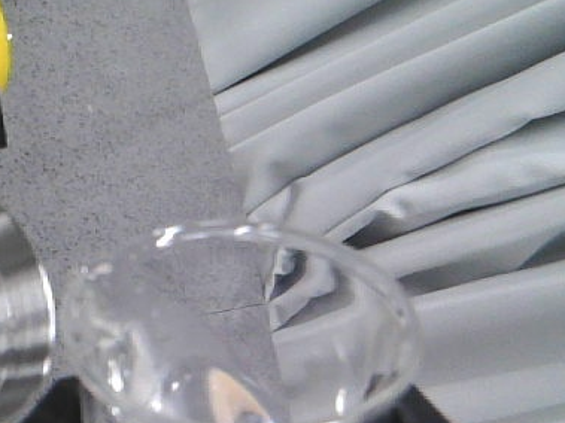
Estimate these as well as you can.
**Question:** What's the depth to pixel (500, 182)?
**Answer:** 0.556m

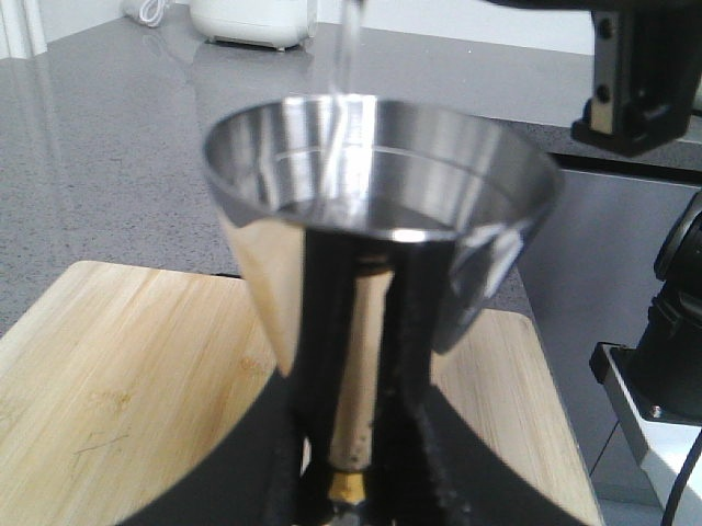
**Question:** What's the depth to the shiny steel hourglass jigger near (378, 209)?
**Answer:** 0.137m

